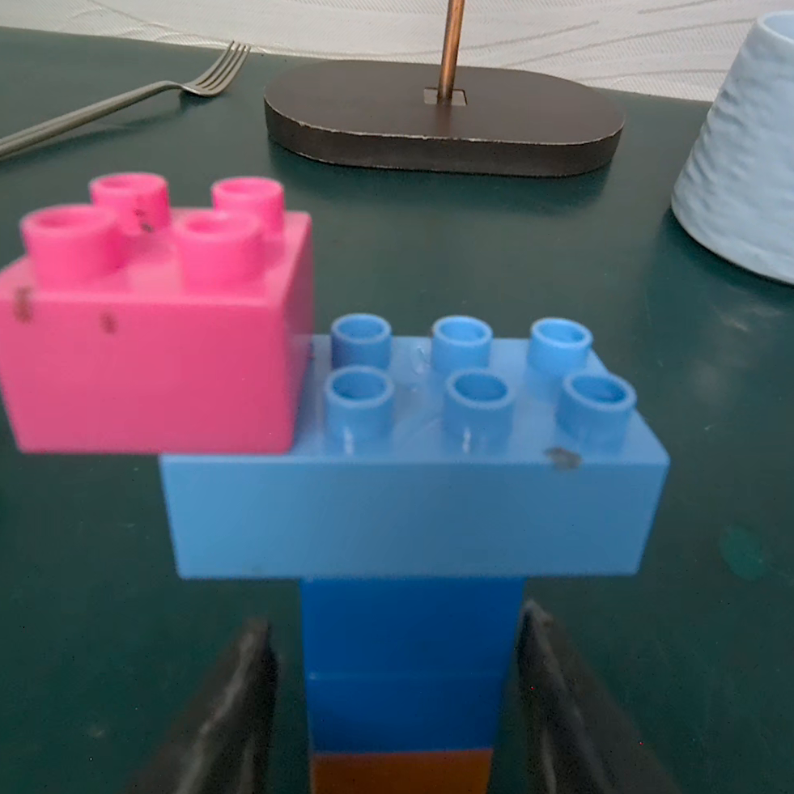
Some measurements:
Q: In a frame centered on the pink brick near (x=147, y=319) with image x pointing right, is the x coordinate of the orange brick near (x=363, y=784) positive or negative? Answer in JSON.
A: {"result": "positive"}
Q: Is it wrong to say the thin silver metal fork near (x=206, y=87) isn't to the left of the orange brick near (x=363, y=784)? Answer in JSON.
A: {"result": "yes"}
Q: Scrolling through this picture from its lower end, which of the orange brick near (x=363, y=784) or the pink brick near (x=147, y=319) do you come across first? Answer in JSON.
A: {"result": "the orange brick"}
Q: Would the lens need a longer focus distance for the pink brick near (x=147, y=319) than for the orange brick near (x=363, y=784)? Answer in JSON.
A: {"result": "no"}
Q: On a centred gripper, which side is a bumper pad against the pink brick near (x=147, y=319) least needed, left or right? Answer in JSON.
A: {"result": "right"}
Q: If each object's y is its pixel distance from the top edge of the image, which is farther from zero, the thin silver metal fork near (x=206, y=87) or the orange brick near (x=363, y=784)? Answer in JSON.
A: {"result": "the orange brick"}
